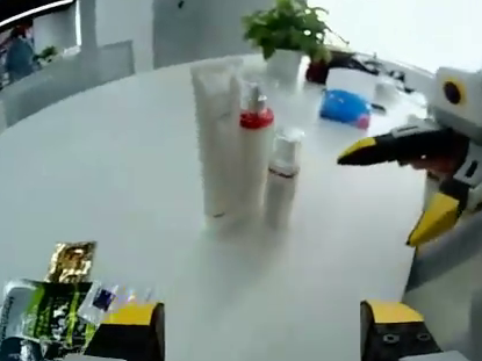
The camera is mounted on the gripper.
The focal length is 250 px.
To pick up the small white bottle near (285, 158), how wide is it across?
approx. 0.029 metres

In this image, which is closer: the small white bottle near (285, 158) or the potted plant near (288, 30)?
the small white bottle

What's the spatial distance between the potted plant near (288, 30) and the small white bottle near (285, 158)?
approx. 0.779 metres

